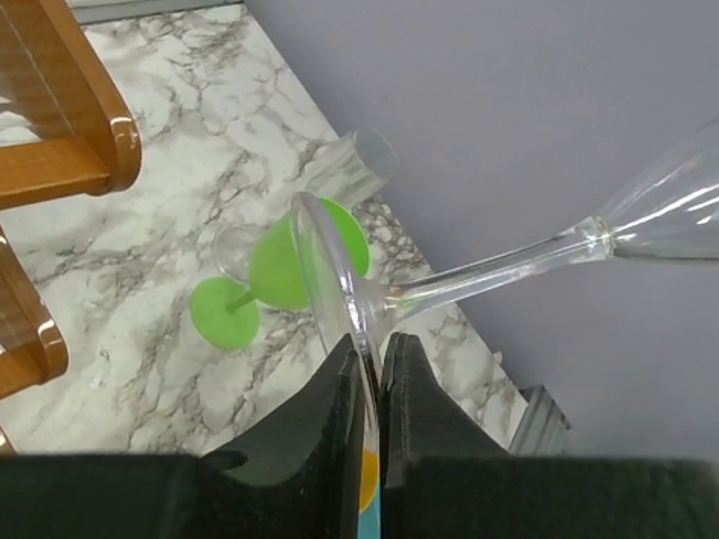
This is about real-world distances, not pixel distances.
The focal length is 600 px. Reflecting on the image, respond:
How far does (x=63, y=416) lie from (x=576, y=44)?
641mm

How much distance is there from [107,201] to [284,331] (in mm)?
211

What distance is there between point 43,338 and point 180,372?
0.241 meters

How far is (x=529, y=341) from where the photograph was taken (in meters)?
0.883

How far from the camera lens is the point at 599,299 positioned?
79.8cm

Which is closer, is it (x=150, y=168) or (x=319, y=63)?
(x=150, y=168)

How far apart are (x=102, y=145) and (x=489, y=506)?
0.740ft

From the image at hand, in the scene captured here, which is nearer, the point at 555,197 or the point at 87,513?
the point at 87,513

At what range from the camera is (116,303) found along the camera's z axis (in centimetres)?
52.9

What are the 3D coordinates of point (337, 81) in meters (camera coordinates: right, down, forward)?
(-0.030, -0.268, 0.857)

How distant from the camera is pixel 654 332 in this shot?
77.9 cm

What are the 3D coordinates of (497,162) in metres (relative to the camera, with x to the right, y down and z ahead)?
(0.185, -0.144, 0.788)

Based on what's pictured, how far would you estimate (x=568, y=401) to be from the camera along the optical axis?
2.941 feet

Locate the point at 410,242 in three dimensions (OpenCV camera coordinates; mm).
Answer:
(74, -38, 854)

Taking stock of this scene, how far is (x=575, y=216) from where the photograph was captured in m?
0.767

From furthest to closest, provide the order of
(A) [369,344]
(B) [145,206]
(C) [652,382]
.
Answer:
(C) [652,382] > (B) [145,206] > (A) [369,344]

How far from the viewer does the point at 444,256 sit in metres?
0.893

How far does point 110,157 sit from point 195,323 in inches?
14.21

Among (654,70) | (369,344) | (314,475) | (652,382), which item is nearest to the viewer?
(314,475)

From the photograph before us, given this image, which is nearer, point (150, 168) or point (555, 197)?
point (150, 168)

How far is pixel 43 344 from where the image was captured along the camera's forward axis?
306 mm

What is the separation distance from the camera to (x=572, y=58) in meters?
0.687

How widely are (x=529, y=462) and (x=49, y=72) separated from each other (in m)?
0.247
